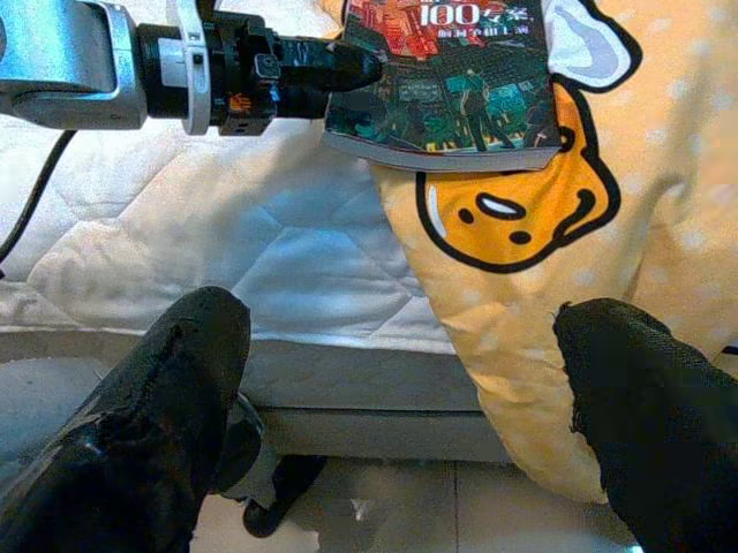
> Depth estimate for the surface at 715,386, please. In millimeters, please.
66 millimeters
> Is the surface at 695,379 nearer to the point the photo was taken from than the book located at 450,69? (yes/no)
Yes
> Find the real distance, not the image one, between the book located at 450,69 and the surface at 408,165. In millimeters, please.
74 millimeters
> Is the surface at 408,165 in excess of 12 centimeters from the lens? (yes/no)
Yes
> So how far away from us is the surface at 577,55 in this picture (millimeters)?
280 millimeters
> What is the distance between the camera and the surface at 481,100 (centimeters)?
28.6 centimeters
